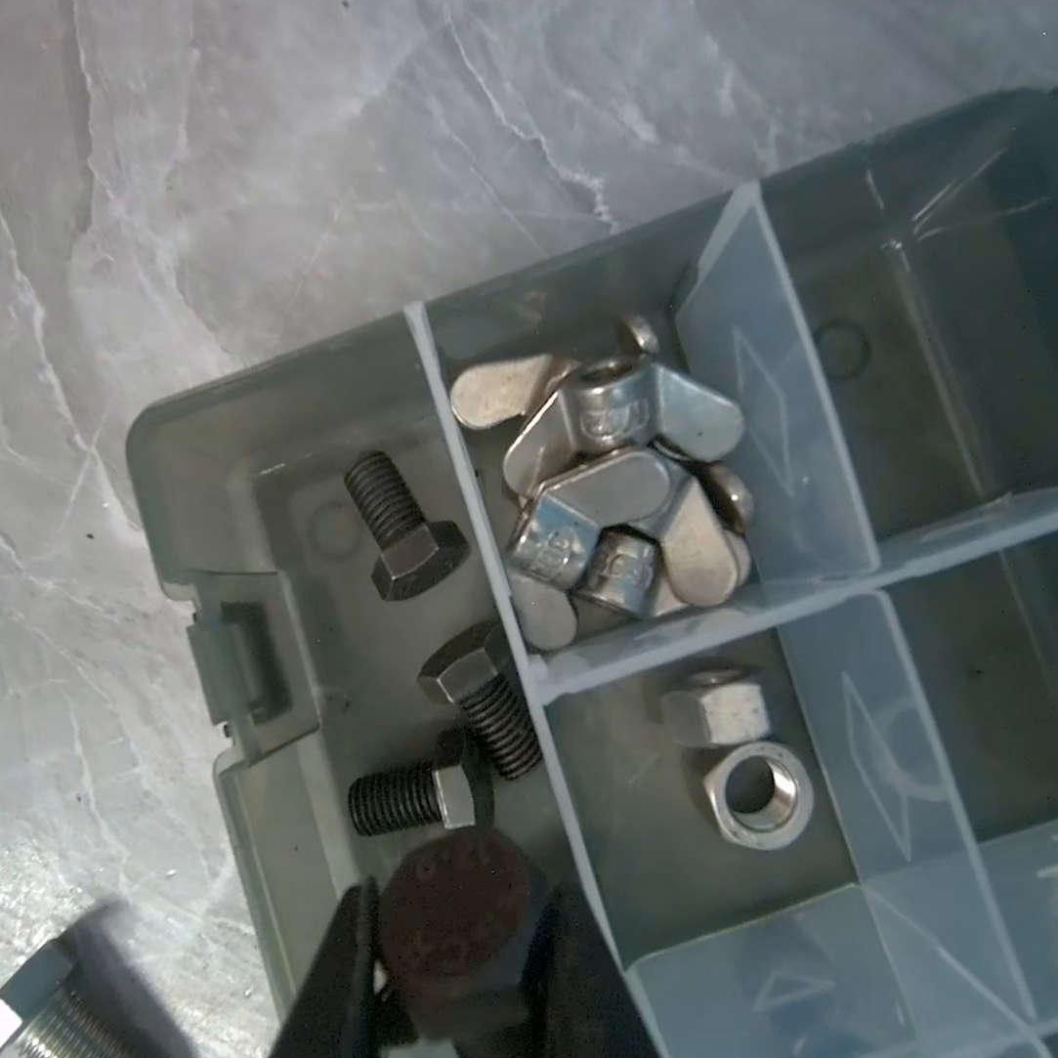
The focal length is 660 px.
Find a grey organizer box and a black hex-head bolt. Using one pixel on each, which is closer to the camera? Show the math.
Grey organizer box: pixel (905, 982), depth ≈ 12.5 cm
Black hex-head bolt: pixel (468, 676), depth ≈ 15.2 cm
Depths: 12.5 < 15.2
Answer: grey organizer box
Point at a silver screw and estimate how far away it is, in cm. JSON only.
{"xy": [38, 1018], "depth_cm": 16.0}
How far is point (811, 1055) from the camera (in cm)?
11.6
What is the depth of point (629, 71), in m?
0.185
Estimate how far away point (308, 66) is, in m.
0.192
